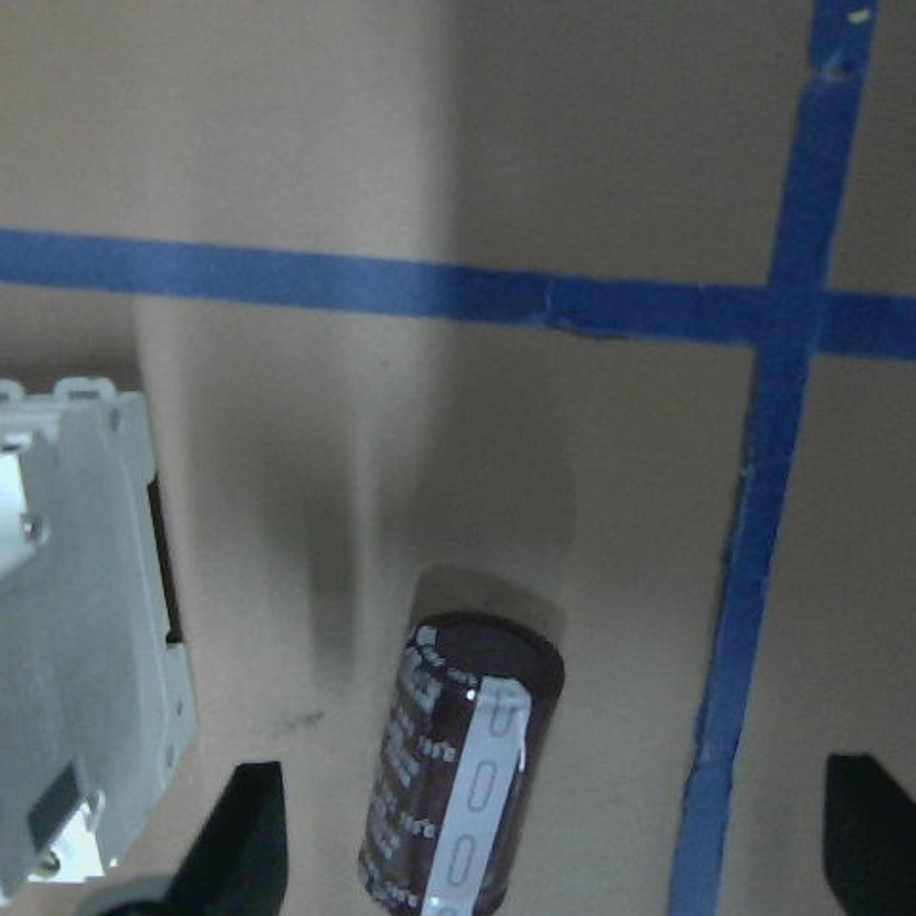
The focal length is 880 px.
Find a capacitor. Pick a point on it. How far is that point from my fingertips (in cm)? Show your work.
Where the fingertips would meet: pixel (546, 778), depth ≈ 16.0 cm
Capacitor: pixel (457, 764), depth ≈ 15.4 cm
Ahead = object depth - fingertip depth = 15.4 - 16.0 = -0.6 cm
Right of the fingertips ≈ -1.6 cm
Down from the fingertips ≈ -0.5 cm
Straight-line distance = √(ahead² + right² + down²) = √((-0.6)² + (-1.6)² + (-0.5)²) = 1.8 cm
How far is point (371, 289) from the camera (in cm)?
15.9
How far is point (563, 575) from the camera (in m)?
0.173
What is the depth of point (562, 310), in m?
0.158
